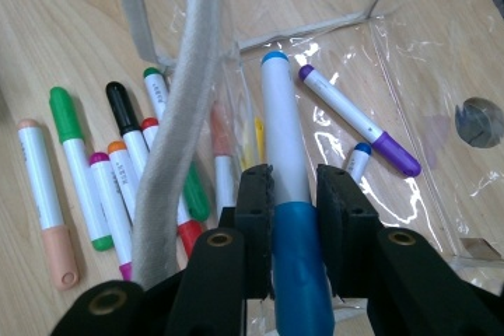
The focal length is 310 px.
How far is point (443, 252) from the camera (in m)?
0.262
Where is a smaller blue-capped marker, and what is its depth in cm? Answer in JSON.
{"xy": [356, 160], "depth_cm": 25.6}
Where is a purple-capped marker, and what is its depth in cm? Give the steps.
Position in the image: (360, 122)
Edges: (302, 67), (416, 174)
Size in pixels = sqrt((416 - 302)**2 + (174 - 67)**2) = 156 px
Physical size ~ 13.4 cm
Distance from the camera = focal length * physical size / size in pixels = 310 * 13.4 / 156 = 26.6 cm
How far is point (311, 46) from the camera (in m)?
0.282
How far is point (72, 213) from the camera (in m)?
0.240
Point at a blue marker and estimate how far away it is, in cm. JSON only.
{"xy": [284, 210], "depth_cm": 10.7}
